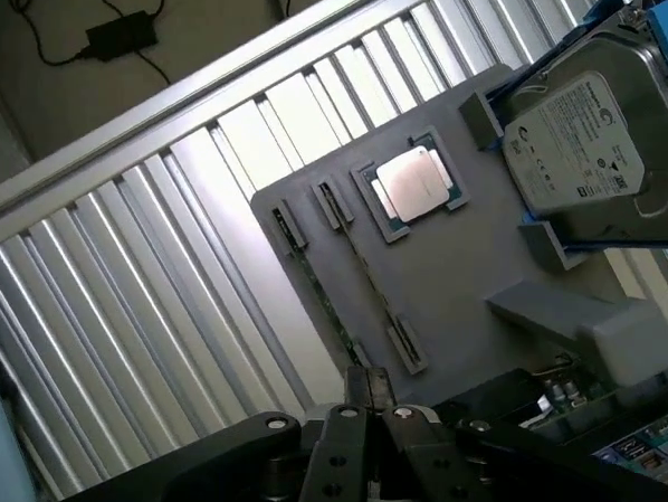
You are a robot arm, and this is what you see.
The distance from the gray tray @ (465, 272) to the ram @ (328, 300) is 10 centimeters.
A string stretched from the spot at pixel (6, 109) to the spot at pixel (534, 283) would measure 130 centimeters.
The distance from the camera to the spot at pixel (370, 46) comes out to 32 centimeters.
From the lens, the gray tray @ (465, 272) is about 31 centimeters away.
